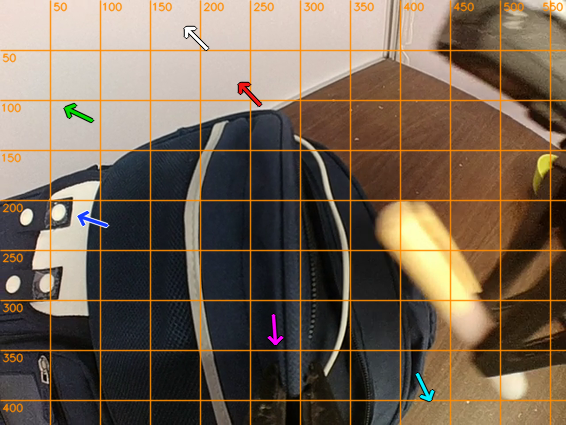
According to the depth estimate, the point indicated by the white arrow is 35.2 cm from the camera.
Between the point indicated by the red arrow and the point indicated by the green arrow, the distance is 28.6 cm.
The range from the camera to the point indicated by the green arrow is 30.3 cm.
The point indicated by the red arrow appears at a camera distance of 47.3 cm.
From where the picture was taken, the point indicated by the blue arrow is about 19.0 cm away.
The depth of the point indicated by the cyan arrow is 23.3 cm.
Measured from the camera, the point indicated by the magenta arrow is 8.1 cm away.
